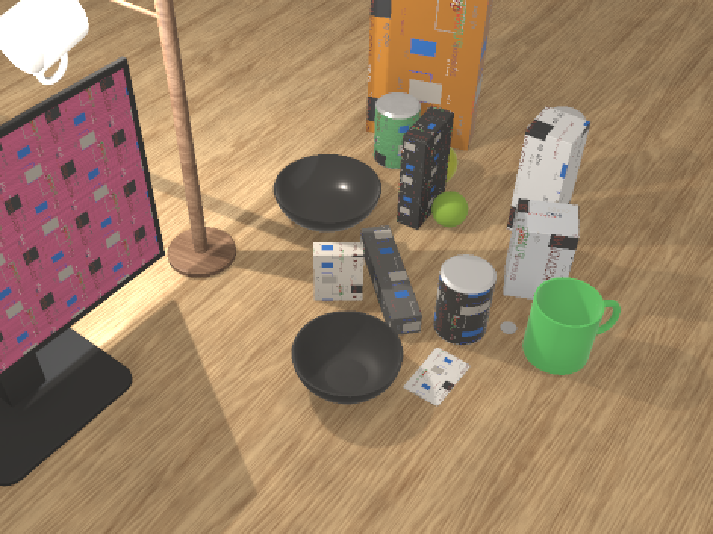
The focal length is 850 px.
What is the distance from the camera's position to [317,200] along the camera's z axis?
139.3cm

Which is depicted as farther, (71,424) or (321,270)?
(321,270)

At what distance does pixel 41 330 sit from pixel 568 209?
0.719m

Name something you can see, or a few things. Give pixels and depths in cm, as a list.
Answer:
- card (436, 377): 114.1 cm
- can (463, 298): 111.4 cm
- box (338, 270): 119.6 cm
- ball (450, 209): 131.7 cm

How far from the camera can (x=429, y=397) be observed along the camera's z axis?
1117 millimetres

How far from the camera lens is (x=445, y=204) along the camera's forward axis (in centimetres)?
131.9

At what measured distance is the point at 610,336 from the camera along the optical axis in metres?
1.201

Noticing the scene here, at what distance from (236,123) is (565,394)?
77.6 cm

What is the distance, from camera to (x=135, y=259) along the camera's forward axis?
3.732 feet

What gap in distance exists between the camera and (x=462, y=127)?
4.825 feet

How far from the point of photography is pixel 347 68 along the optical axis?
1.685 m

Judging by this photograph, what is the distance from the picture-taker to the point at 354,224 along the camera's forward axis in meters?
1.309

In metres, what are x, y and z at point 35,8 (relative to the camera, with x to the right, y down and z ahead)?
(-0.395, -0.318, 1.046)

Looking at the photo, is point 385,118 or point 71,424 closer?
point 71,424

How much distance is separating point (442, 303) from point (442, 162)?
0.281 meters

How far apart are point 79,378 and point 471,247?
610mm

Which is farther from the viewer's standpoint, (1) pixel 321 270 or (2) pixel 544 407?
(1) pixel 321 270

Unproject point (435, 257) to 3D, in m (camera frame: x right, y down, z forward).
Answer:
(0.120, -0.014, 1.307)
